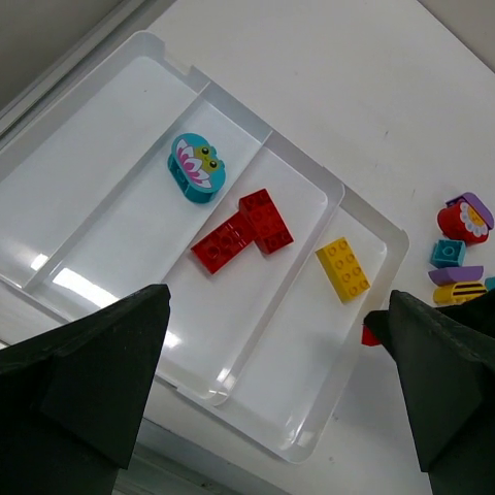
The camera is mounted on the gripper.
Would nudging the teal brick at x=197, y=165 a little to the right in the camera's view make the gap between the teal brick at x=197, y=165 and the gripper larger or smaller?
smaller

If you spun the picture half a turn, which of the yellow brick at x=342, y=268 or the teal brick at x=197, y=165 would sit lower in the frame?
the teal brick

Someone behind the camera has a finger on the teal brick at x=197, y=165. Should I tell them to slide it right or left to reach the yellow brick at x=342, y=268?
right

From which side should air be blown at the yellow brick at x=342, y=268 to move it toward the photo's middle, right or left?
right

